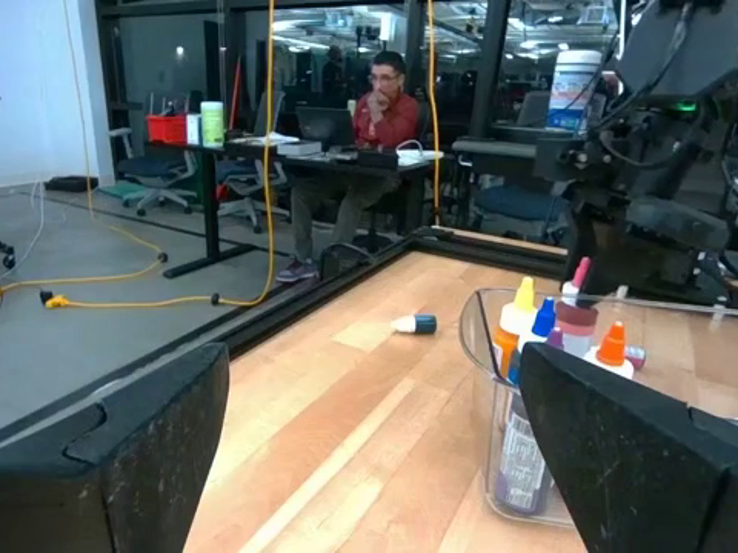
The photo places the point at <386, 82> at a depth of 246 cm.
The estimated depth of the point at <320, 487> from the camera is 33 cm.
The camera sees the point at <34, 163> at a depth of 418 cm.
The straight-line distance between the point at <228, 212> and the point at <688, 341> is 376 cm.
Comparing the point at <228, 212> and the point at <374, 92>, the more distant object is the point at <228, 212>.
